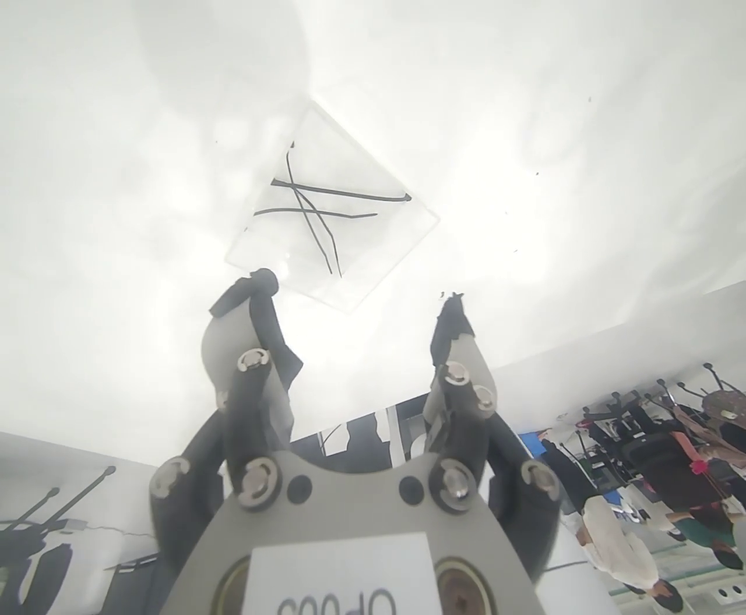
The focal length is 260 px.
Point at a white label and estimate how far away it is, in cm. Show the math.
Position in the image: (379, 575)
Opposite edges: (249, 573), (433, 573)
Size in the image = 433 - 249 = 184 px
True size ~ 3.4 cm
Depth = focal length * true size / size in the image = 260 * 3.4 / 184 = 4.8 cm
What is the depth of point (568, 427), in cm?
343.0
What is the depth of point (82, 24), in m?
0.109
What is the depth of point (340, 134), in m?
0.154
